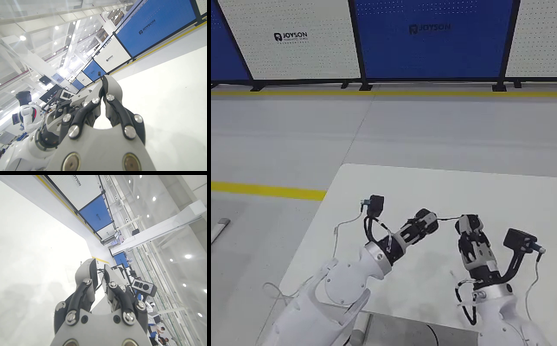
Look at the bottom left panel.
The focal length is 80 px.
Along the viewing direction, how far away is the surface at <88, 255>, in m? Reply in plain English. The surface at <88, 255> sits 0.690 metres from the camera.
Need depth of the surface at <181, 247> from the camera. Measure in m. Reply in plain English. Along the camera's viewing axis, the surface at <181, 247> is 3.053 metres out.
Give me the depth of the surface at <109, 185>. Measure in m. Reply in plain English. The depth of the surface at <109, 185> is 4.850 metres.
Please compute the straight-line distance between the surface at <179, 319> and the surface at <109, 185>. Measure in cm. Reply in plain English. Going straight from the surface at <179, 319> to the surface at <109, 185> covers 852.9 centimetres.
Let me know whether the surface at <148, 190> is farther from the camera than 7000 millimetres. no
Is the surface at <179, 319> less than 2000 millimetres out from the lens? no
